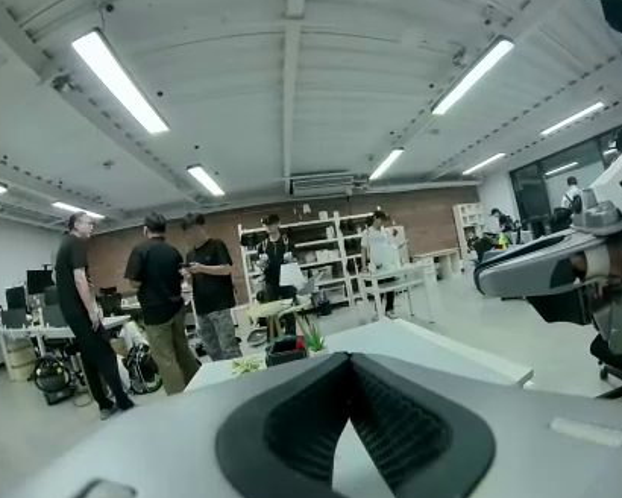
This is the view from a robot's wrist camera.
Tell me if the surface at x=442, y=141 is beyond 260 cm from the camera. yes
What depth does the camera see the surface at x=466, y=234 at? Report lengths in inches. about 170.0 in
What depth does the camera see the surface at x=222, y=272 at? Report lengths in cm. about 189.2 cm
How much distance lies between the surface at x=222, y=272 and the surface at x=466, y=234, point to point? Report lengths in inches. about 189.8 in
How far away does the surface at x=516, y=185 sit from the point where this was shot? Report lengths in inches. about 150.7 in
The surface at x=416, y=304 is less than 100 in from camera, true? no
